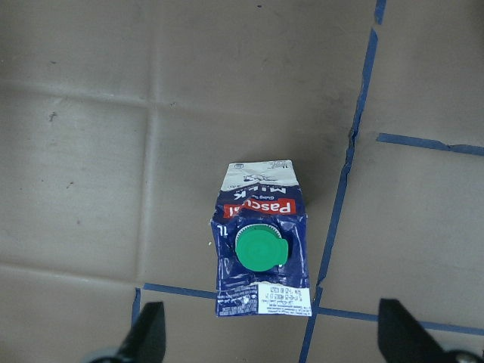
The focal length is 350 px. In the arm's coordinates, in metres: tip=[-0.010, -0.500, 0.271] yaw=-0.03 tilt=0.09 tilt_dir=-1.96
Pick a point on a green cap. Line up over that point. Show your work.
Green cap: pixel (261, 249)
Going straight down, the gripper lands at: (264, 243)
Error right in the picture ~ -0.003 m
Error up in the picture ~ -0.004 m
Picture right, in the arm's axes = (cos(yaw), sin(yaw)) = (cos(-0.03), sin(-0.03)) = (1.000, -0.030)
Picture up, in the arm's axes = (-sin(yaw), cos(yaw)) = (0.030, 1.000)
Move = error right * picture right + error up * picture up = -0.003 * (1.000, -0.030) + (-0.004) * (0.030, 1.000) = (-0.003, -0.004) m
New position = tip + move = (-0.010, -0.500) + (-0.003, -0.004) = (-0.013, -0.504) m
Distance to move = sqrt((-0.003)**2 + (-0.004)**2) = 0.005 m
Lined up to begin with (within 0.02 m)? 0.005 < 0.02, so yes
